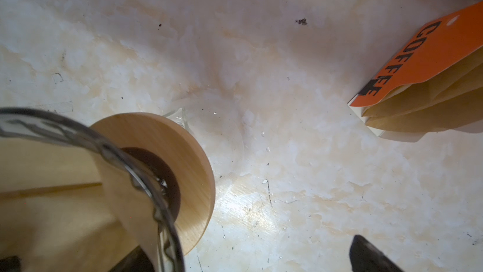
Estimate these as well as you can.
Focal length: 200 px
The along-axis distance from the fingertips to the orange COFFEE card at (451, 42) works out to 4.0 inches.
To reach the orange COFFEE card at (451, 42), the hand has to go right.
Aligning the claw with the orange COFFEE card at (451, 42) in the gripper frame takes 6.2 inches right and 3.1 inches up.
